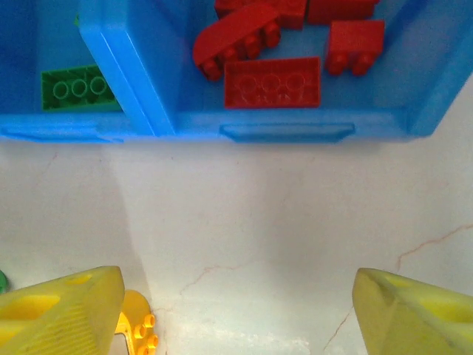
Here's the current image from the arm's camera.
### Taking x to grow rightward, would the offset dx = x_centre - x_object for the green brick near (72,89) be negative or positive?
Positive.

### If the red lego near (276,83) had been mistakenly moved to exactly where the green brick near (72,89) is, which way would it need to go back in the image, right or left?
Right.

